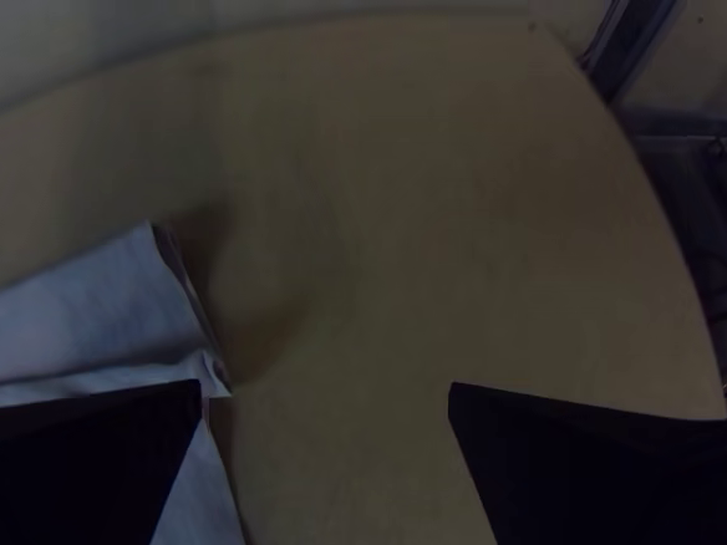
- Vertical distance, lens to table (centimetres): 21.4
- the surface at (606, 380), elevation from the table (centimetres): 0.0
